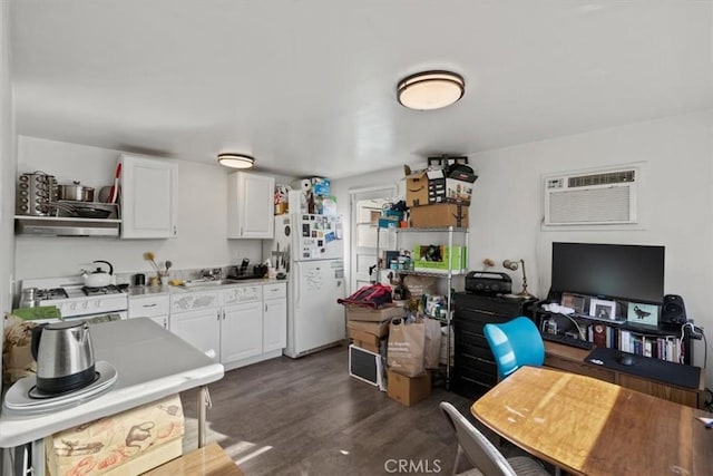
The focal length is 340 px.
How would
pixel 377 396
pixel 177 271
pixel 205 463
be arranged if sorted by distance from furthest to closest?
pixel 177 271, pixel 377 396, pixel 205 463

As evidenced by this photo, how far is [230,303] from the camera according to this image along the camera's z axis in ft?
12.0

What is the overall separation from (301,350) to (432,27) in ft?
11.8

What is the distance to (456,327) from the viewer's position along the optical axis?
3107 millimetres

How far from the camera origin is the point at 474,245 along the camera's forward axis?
136 inches

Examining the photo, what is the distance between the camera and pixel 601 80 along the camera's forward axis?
1.86 metres

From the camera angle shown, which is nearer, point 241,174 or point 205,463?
point 205,463

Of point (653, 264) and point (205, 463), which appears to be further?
point (653, 264)

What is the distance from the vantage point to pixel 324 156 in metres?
3.59

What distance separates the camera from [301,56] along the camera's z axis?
1.65 m

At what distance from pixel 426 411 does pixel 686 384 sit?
1667 mm

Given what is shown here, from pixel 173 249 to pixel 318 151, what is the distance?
2.02 metres

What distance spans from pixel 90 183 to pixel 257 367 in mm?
2535

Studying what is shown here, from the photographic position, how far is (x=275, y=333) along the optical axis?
4031 mm

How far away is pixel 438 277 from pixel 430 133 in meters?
1.45

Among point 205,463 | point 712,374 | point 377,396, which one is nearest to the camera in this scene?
point 205,463

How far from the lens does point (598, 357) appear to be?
2158 mm

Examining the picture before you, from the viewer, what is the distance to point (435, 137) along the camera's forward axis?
2.91 metres

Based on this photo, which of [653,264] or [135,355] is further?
[653,264]

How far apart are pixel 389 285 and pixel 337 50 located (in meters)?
2.76

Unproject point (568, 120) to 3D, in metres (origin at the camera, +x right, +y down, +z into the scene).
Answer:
(1.56, -0.86, 2.48)

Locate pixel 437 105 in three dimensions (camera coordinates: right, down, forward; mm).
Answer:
(464, -762, 1941)

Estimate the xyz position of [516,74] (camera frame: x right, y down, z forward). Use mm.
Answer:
(849, -869, 1794)
